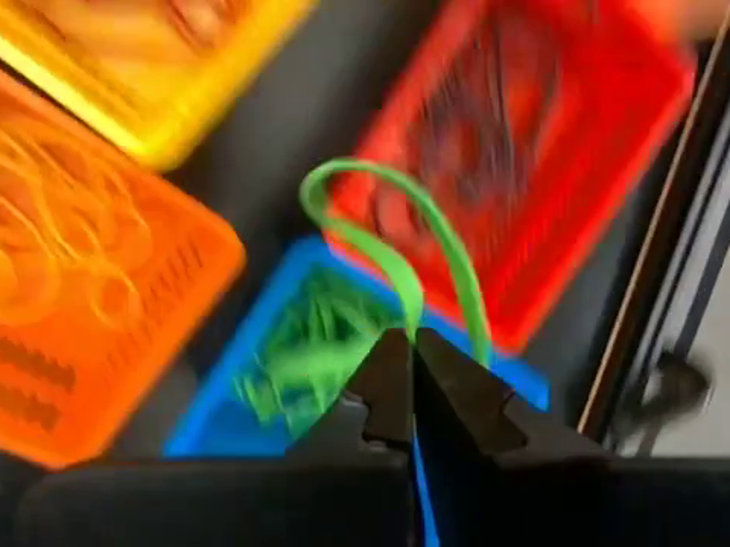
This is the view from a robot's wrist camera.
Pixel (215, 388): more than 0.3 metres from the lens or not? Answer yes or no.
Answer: no
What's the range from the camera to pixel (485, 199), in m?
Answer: ~0.270 metres
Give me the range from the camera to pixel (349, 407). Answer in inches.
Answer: ~2.8 inches
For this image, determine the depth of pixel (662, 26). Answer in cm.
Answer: ~21.0 centimetres
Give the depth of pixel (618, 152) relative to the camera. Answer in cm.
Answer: ~24.1 centimetres
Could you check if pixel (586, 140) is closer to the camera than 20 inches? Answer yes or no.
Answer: yes
